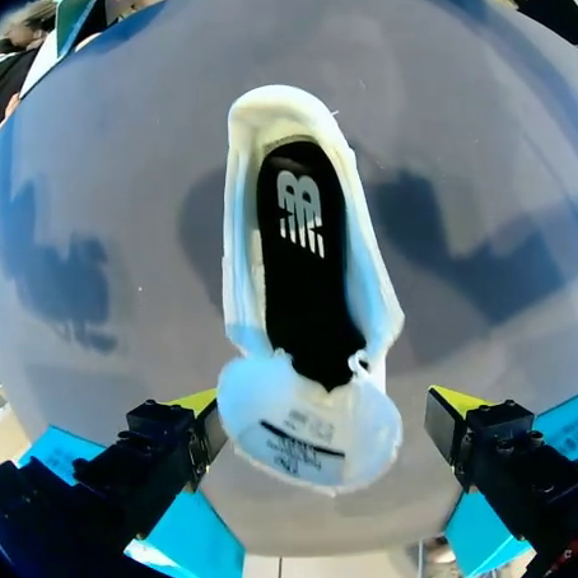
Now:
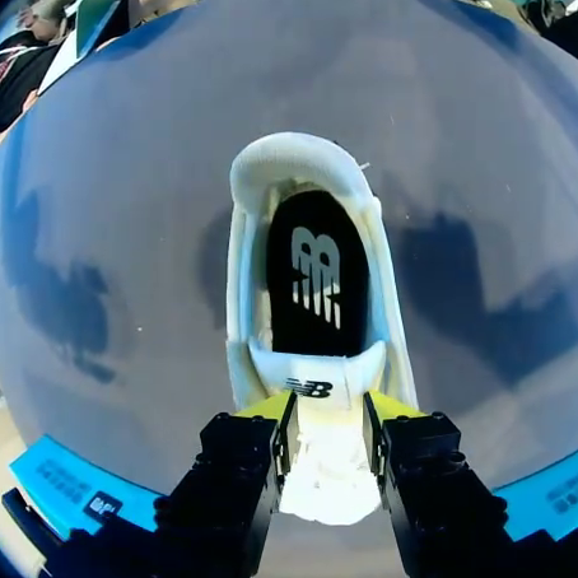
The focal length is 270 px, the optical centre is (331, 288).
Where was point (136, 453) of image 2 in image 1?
hidden
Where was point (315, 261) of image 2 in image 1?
[298, 200]
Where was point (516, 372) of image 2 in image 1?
[497, 314]
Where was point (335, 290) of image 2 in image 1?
[317, 223]
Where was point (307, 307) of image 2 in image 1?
[294, 240]
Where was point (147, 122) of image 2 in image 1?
[139, 107]
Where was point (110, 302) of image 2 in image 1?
[110, 271]
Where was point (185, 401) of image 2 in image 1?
[185, 360]
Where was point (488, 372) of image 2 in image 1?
[469, 312]
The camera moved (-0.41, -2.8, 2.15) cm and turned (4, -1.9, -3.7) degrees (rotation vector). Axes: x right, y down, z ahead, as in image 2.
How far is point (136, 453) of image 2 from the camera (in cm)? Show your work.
Match in image 1: hidden, so can't triangulate
Estimated depth: about 22.0 cm
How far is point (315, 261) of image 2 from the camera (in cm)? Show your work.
Match in image 1: (298, 200)
Lens distortion: small
With the camera's turn undone = (298, 200) rotated by (-4, 1.9, 3.7) degrees = (313, 219)
Parallax in y = 219 - 261 = -42 px
Pixels from centre = 219 - 288 = -69 px
Depth = (focal length * move down - pixels from centre * move ahead) / parallax = (270 * (-2.8) - (-69) * 2.15) / (-42) = (-756 - (-148.35)) / (-42) = -607.65 / (-42) = 14.5 cm
